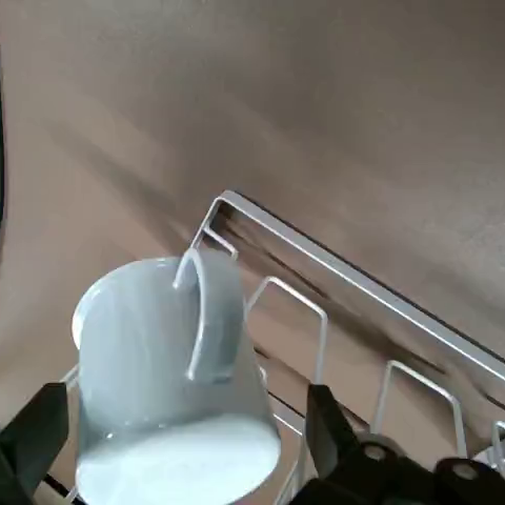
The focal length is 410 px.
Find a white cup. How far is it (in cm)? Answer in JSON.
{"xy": [173, 384], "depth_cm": 11.5}
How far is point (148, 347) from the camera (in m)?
0.124
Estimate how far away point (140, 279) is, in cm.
14.5
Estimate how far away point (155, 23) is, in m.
0.222
